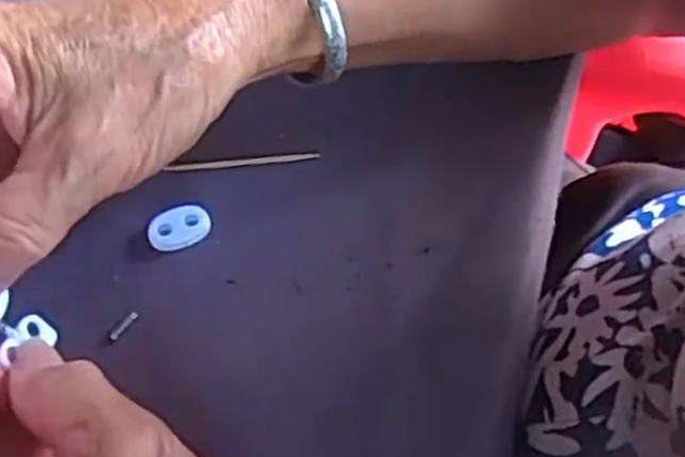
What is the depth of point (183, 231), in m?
0.32
